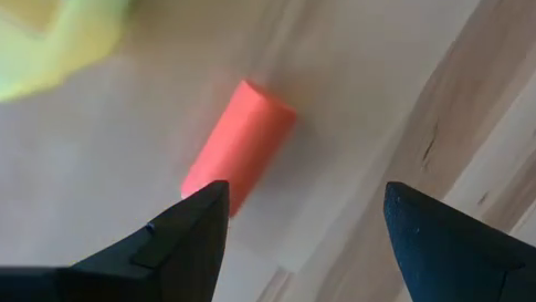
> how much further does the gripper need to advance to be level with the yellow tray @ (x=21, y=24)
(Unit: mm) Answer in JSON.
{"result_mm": 75}
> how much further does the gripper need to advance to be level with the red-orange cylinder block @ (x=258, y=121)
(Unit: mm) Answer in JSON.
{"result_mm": 46}
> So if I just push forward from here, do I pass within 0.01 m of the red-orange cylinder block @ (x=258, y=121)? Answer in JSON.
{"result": false}
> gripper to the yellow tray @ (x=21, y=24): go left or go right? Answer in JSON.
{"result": "left"}
